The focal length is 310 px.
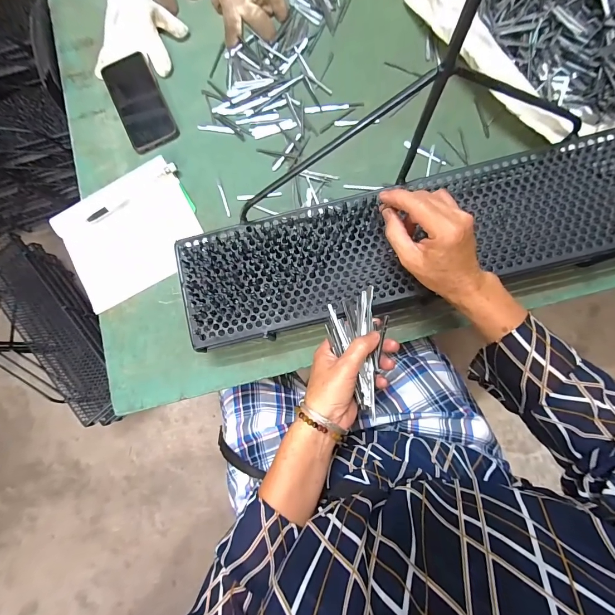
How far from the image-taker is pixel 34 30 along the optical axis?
0.51 metres

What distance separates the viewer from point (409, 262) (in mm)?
319

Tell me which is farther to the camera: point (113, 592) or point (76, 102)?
point (113, 592)

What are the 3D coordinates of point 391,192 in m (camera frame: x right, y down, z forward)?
(0.084, -0.115, 0.313)

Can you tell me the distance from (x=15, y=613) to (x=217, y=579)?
4.302ft

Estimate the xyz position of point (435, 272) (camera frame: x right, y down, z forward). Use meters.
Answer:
(0.126, -0.035, 0.309)

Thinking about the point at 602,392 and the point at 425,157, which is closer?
the point at 602,392

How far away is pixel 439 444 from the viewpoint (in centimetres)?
38.0

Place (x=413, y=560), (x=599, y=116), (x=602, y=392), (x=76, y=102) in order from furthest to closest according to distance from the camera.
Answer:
(x=76, y=102) > (x=599, y=116) > (x=602, y=392) > (x=413, y=560)

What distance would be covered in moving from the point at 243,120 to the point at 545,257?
0.47 metres

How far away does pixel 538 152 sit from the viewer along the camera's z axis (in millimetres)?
387

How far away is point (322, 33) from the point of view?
0.51 m

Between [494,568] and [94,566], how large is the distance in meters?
1.31

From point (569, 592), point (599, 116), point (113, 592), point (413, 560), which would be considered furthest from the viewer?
point (113, 592)

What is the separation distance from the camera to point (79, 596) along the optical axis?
103.2cm

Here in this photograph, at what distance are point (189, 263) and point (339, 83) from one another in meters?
0.38

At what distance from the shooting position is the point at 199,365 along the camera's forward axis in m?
0.44

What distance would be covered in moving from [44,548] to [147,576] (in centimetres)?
35.3

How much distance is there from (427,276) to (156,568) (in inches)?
49.31

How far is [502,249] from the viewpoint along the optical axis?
37.2cm

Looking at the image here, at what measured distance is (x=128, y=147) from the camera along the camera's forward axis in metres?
0.51

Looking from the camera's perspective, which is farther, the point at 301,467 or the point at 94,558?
the point at 94,558

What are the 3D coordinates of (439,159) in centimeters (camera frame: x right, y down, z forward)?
(19.5, -21.8, 46.1)
